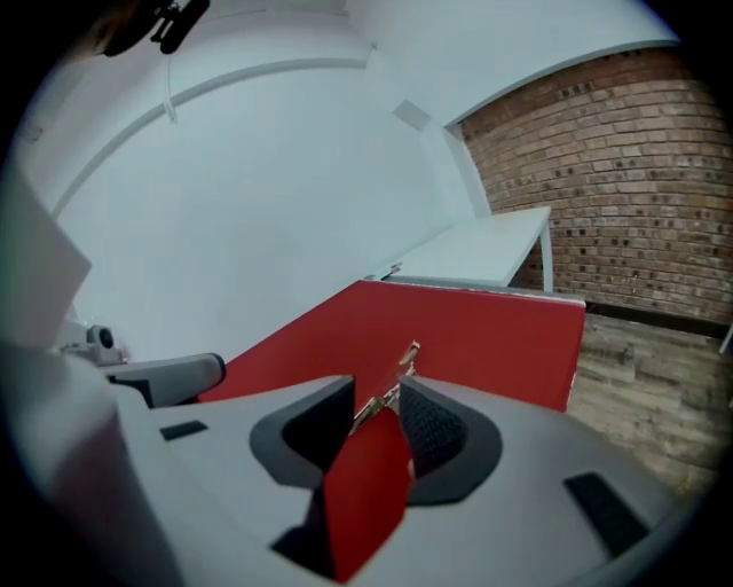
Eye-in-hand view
1. The point at (375,161): less than 0.5m from camera?
nope
2. Give me the depth of the point at (521,235). (in m)
0.465m
3. Is the point at (482,200) set back farther from the camera than the point at (352,353)?
yep
4. which one is more distant the point at (297,310) or the point at (379,430)
the point at (297,310)
5. How far away from the viewer does the point at (325,314) sit? (in m)
0.639m
6. Any idea how far the point at (352,353) is from the point at (379,430)? (in m)
0.188m
7. Estimate the real-world distance between the point at (375,161) and the point at (521,235). (in m)
0.820m
